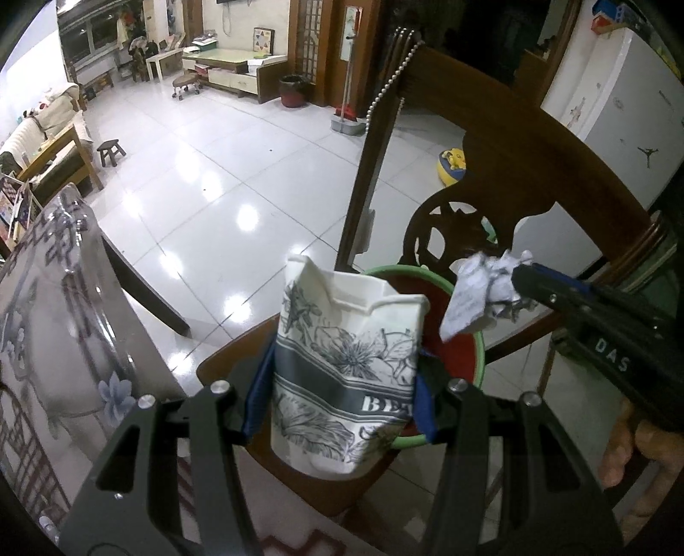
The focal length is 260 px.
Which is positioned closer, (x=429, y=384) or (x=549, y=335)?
(x=429, y=384)

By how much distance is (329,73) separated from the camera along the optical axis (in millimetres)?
1726

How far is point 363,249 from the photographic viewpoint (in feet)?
1.93

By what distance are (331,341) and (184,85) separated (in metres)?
3.48

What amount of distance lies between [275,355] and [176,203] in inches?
59.96

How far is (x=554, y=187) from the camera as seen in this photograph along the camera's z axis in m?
0.22

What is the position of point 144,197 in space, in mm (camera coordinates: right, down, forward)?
(-1218, -444, 1262)

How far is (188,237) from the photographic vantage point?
3.758 ft

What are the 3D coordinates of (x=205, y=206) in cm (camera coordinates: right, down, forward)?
(-72.6, -33.6, 126.3)

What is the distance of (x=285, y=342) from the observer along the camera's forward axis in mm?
95

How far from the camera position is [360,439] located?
0.08 meters

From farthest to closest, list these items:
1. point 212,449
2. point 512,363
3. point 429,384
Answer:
point 512,363, point 429,384, point 212,449

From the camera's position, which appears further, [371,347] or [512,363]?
[512,363]

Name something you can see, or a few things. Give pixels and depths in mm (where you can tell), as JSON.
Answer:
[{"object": "patterned cover", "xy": [47, 308]}, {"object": "crushed white paper cup", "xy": [472, 294], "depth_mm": 152}, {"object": "small stool", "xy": [111, 152]}]

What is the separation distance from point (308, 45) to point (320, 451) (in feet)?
8.14

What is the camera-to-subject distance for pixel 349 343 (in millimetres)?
101

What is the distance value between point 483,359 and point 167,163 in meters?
2.00

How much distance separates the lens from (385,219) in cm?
134.2
